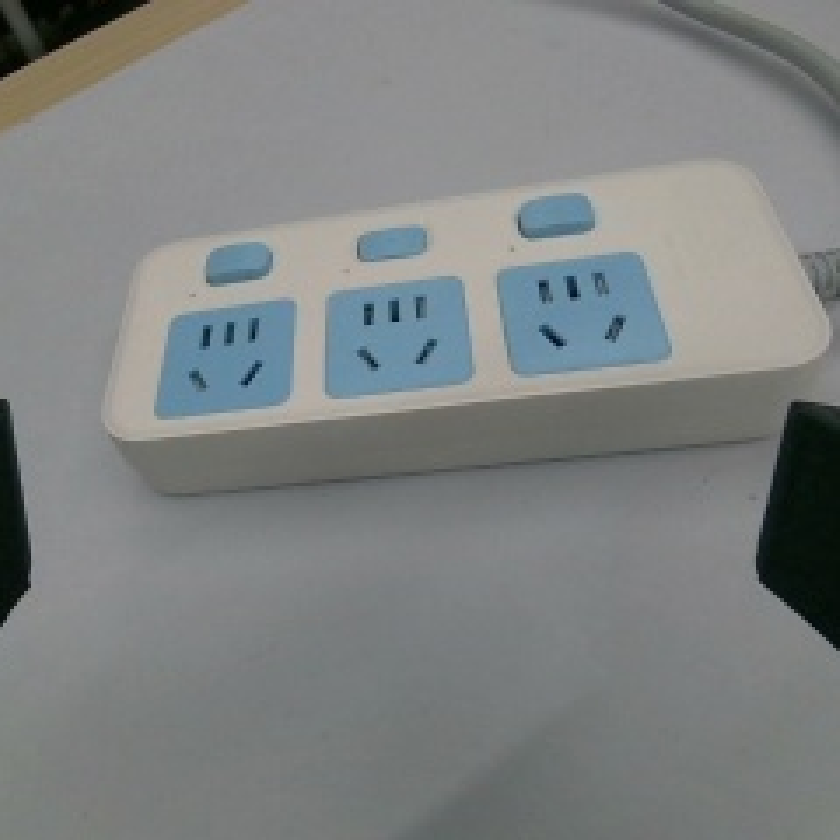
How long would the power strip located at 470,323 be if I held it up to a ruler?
I'd guess 16.4 cm.
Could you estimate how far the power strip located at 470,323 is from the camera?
It's roughly 17.8 cm from the lens.
